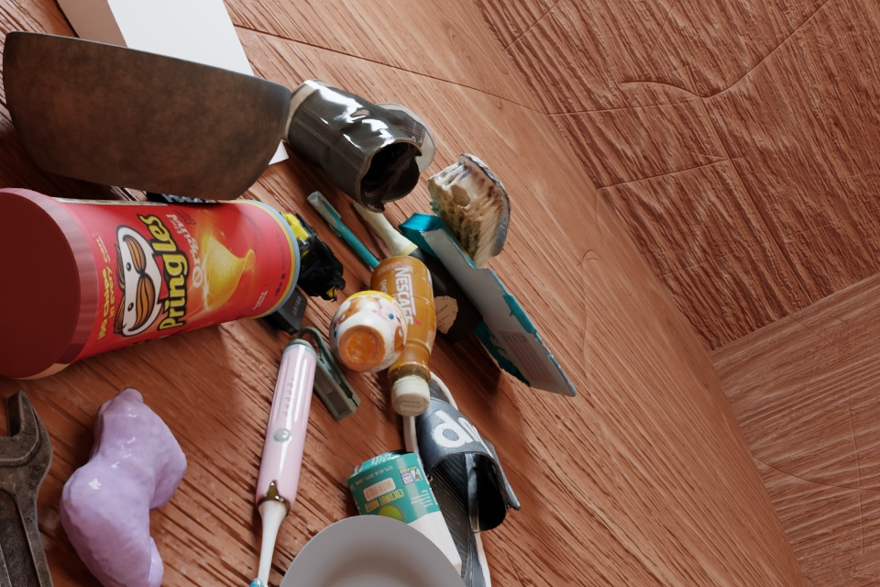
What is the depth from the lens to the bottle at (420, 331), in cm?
76.2
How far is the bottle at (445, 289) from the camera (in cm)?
89.4
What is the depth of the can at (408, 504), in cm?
60.0
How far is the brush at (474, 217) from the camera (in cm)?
94.2
